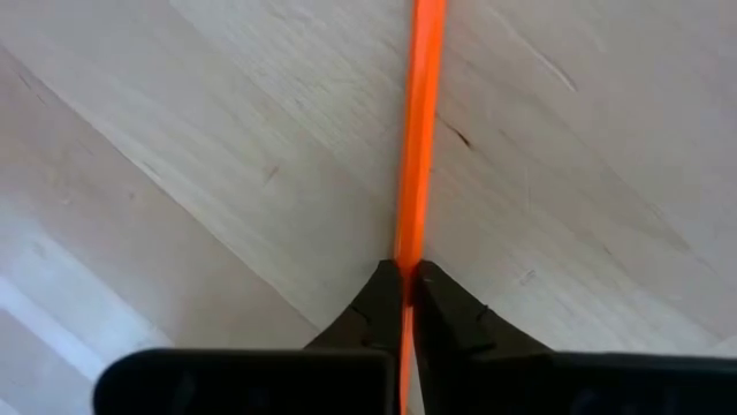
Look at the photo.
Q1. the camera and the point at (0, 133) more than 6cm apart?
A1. yes

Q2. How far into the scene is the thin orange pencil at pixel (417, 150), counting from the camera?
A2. 8.3cm

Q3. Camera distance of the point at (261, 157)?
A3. 9.1cm

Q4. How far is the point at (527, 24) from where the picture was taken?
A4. 7.5cm

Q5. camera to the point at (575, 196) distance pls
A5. 8.3cm

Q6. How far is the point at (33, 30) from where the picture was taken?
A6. 9.0cm

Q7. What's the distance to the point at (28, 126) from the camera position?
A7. 9.8cm

